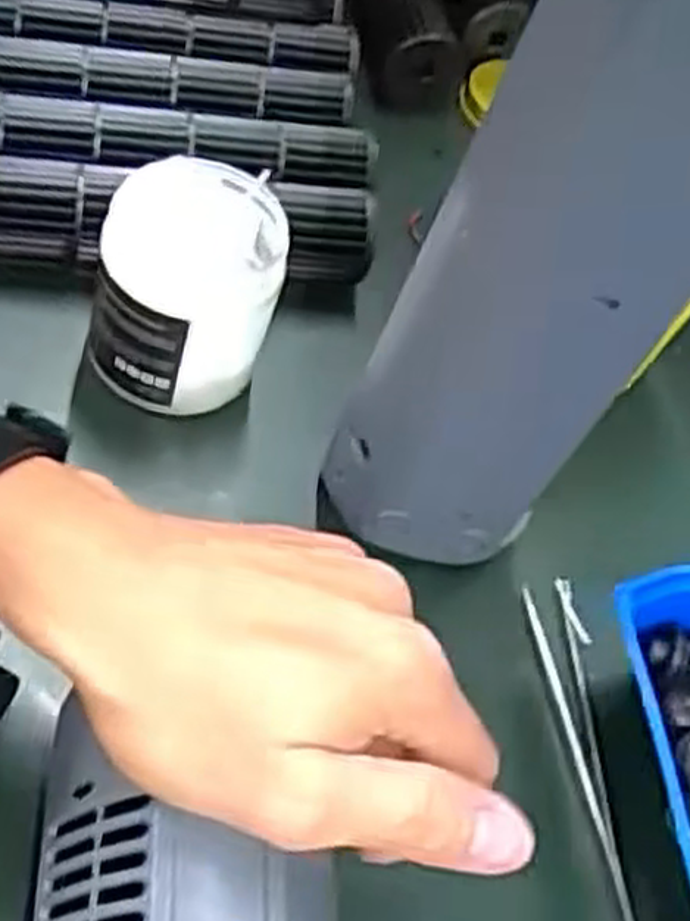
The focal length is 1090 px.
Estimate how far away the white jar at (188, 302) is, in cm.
45.0
